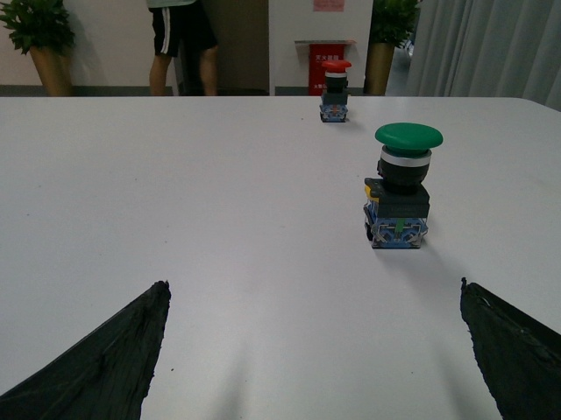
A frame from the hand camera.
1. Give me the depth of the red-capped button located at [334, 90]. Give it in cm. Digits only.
46.4
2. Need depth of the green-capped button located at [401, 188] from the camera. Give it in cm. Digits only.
21.9
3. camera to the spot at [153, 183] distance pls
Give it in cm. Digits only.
32.9
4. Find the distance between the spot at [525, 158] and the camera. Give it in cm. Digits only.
38.3
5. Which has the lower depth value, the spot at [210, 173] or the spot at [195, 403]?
spot at [195, 403]
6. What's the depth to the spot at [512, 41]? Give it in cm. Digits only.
103.3
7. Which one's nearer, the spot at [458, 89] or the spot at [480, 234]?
spot at [480, 234]
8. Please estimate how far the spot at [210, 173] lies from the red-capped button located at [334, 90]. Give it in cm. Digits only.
22.3
